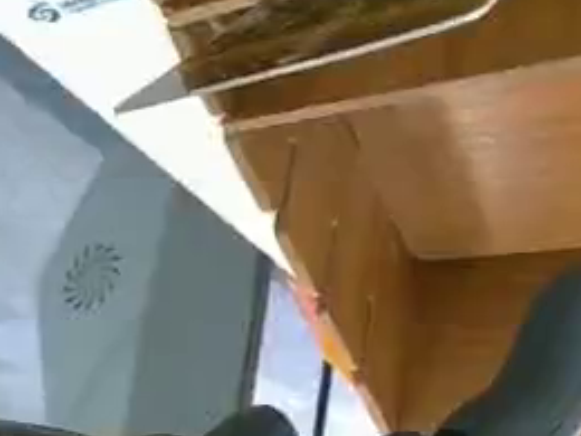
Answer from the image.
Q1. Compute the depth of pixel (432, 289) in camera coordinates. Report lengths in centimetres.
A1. Roughly 27.8 cm.

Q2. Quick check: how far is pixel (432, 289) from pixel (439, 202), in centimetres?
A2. Roughly 2.9 cm.

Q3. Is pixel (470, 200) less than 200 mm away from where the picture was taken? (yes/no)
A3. No.

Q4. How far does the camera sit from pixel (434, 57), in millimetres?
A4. Roughly 180 mm.

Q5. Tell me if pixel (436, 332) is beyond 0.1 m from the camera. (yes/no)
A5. Yes.

